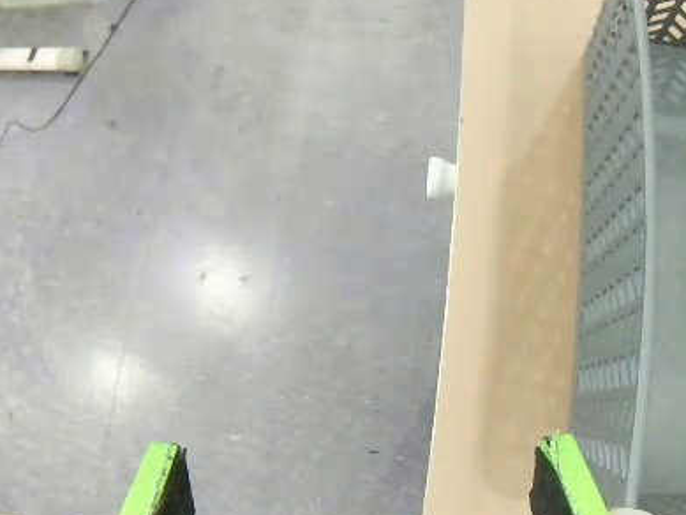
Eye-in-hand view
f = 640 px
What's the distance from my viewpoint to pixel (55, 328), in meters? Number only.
1.268

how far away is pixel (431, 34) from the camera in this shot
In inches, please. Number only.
52.8

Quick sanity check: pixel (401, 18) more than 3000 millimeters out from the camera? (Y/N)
N.

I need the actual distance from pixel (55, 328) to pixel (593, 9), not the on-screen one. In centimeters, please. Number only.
122.1

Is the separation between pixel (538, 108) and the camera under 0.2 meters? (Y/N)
N.

